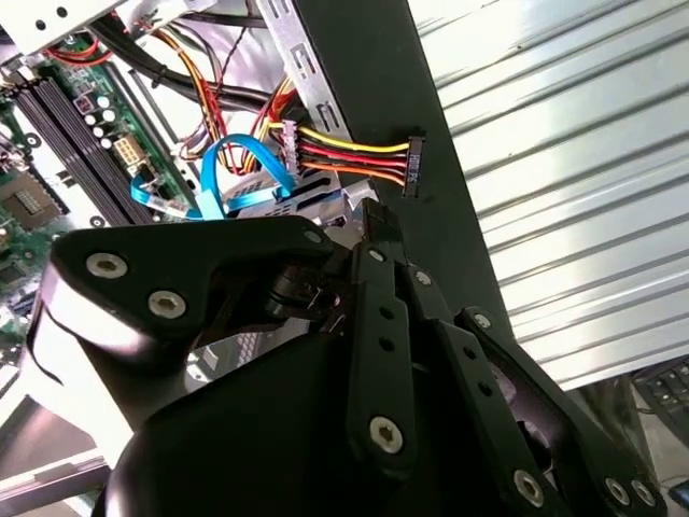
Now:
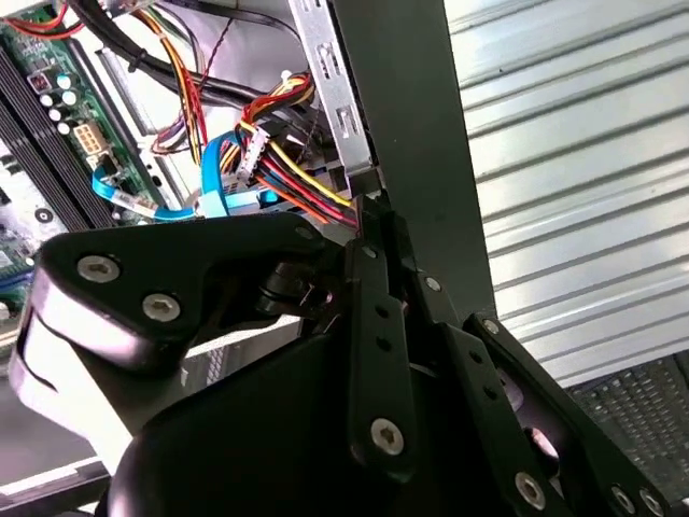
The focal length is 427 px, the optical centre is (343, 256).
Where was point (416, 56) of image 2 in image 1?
[383, 48]
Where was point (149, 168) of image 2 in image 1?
[183, 173]
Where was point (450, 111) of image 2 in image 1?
[424, 97]
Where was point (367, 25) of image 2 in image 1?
[333, 24]
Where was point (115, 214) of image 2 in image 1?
[156, 217]
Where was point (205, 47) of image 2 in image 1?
[221, 57]
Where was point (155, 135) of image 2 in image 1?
[183, 142]
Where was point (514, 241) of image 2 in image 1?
[546, 223]
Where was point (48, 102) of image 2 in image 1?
[92, 121]
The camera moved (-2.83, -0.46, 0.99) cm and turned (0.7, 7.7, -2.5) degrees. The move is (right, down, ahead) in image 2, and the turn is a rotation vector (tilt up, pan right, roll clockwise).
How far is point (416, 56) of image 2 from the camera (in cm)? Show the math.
Same point in image 1: (383, 48)
Lens distortion: small
Without the rotation = (383, 48) rotated by (-0.7, -7.7, 2.5) degrees = (334, 56)
Shift in x = 334 - 416 = -82 px
Pixels from centre = 334 - 343 = -9 px
Depth = (focal length * move right - pixels from centre * move ahead) / shift = (427 * (-2.83) - (-9) * 0.99) / (-82) = (-1208.41 - (-8.91)) / (-82) = -1199.5 / (-82) = 14.6 cm
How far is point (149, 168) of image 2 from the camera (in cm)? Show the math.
Same point in image 1: (183, 173)
Lens distortion: small
Without the rotation = (183, 173) rotated by (-0.7, -7.7, 2.5) degrees = (118, 165)
Shift in x = 118 - 149 = -31 px
Pixels from centre = 118 - 343 = -225 px
Depth = (focal length * move right - pixels from centre * move ahead) / shift = (427 * (-2.83) - (-225) * 0.99) / (-31) = (-1208.41 - (-222.75)) / (-31) = -985.66 / (-31) = 31.8 cm
